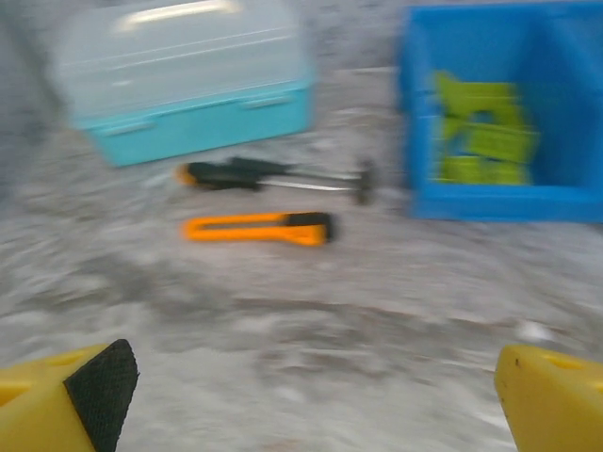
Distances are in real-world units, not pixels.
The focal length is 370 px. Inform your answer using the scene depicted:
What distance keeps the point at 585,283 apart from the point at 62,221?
51.9 centimetres

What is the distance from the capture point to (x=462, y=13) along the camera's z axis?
405 millimetres

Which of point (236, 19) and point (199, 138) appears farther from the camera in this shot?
point (199, 138)

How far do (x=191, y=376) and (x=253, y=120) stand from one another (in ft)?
0.917

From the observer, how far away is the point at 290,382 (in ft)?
0.934

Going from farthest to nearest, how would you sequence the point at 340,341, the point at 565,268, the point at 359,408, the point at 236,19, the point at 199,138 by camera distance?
the point at 199,138, the point at 236,19, the point at 565,268, the point at 340,341, the point at 359,408

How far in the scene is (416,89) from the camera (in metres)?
0.330

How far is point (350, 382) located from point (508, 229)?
0.214 meters

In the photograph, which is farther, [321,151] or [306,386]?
[321,151]

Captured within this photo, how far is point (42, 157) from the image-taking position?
471 millimetres

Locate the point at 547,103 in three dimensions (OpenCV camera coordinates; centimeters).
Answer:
(24.9, -12.7, 37.7)

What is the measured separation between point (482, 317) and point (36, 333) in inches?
15.19

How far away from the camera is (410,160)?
382 mm

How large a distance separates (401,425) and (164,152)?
37.4cm

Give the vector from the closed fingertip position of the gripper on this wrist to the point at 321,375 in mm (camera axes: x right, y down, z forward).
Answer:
(11, 81, 194)

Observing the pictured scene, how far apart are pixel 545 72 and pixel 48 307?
0.545m

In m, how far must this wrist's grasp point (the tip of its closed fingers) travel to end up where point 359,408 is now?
0.207

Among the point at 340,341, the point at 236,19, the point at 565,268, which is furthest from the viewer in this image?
the point at 236,19

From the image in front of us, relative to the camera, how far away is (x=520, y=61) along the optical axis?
433 mm

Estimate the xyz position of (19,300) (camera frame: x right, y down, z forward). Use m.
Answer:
(-0.270, 0.070, 0.344)

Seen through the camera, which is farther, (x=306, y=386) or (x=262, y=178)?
(x=262, y=178)

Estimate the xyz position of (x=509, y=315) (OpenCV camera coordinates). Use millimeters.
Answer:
(169, 74, 305)

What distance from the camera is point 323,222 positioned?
0.358 m

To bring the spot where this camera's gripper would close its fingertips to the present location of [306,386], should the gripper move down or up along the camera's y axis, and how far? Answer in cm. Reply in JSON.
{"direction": "down", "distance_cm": 8.7}

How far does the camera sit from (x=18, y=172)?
0.461m

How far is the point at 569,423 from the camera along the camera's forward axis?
0.067m

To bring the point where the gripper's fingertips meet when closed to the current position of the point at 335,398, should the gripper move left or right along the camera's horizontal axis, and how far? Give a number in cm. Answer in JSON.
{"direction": "right", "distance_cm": 2.1}
